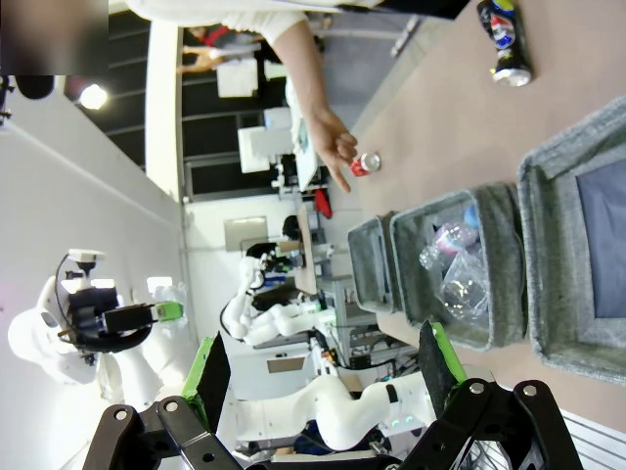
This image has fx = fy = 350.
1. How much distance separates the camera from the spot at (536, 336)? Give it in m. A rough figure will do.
Approx. 0.32 m
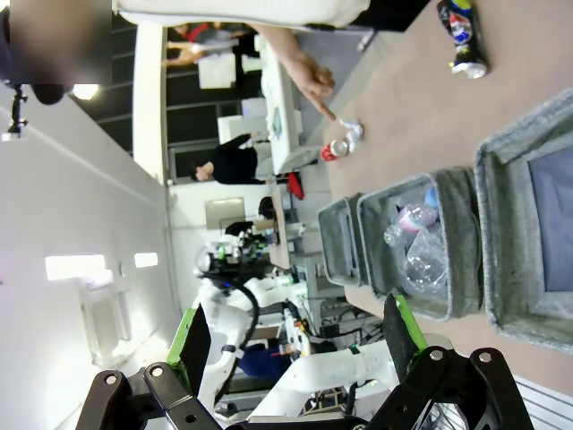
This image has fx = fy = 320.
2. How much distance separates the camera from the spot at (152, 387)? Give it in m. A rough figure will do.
Approx. 0.09 m
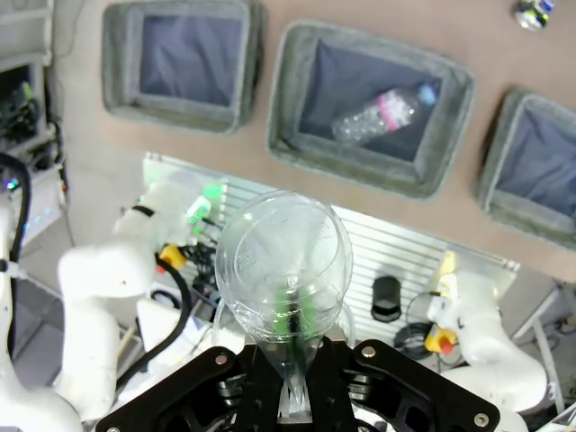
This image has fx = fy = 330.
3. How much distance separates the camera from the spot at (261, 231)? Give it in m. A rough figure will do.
Approx. 0.12 m
